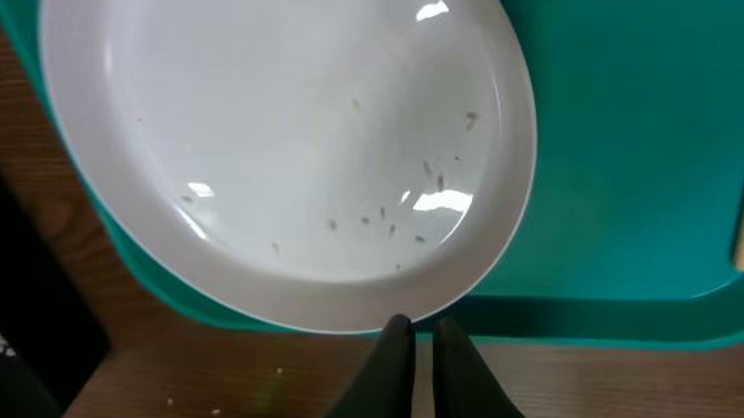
> In this camera frame, is the teal tray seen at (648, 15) above or below where the gripper is pointing, i.e. should it move up or down?
up
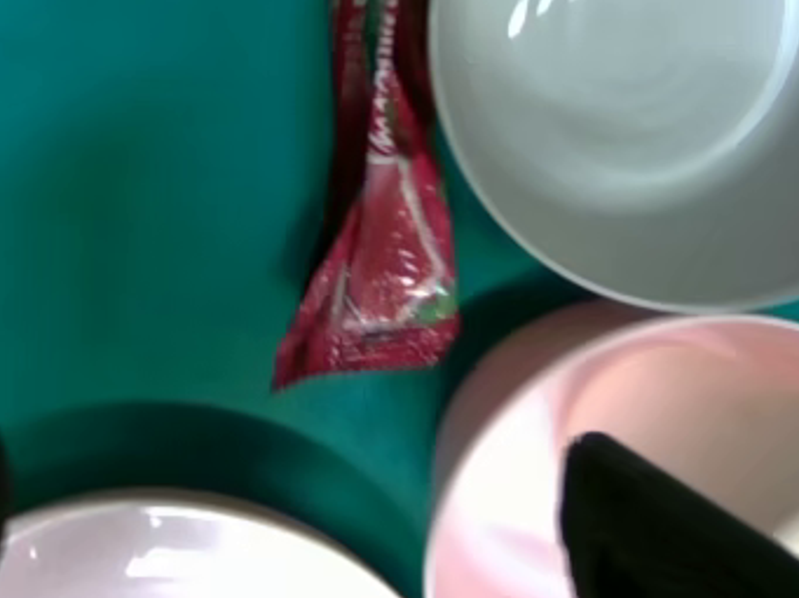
> In this camera frame, is the round plate seen at (111, 554) above or below where the gripper is pointing, i.e. should it move up or down?
down
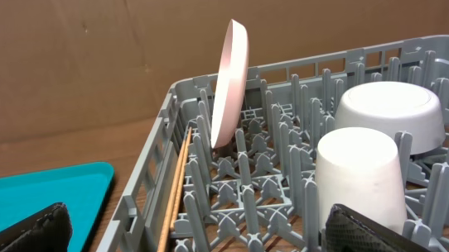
> In this camera frame, is the wooden chopstick seen at (165, 229) above or below where the gripper is pointing, i.e. should it move up or down?
down
